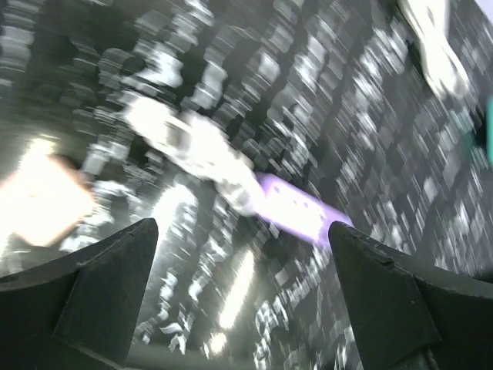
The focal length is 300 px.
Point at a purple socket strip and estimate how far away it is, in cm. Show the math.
Location: (296, 212)
Endpoints: (287, 231), (308, 194)
Apparent size = sqrt((308 - 287)^2 + (231 - 194)^2) = 43 px
Actual size ≈ 5.3 cm
Distance = focal length * actual size / apparent size = 300 * 5.3 / 43 = 37.0 cm
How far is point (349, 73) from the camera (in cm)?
43.1
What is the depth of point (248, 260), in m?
0.390
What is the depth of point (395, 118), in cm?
48.0
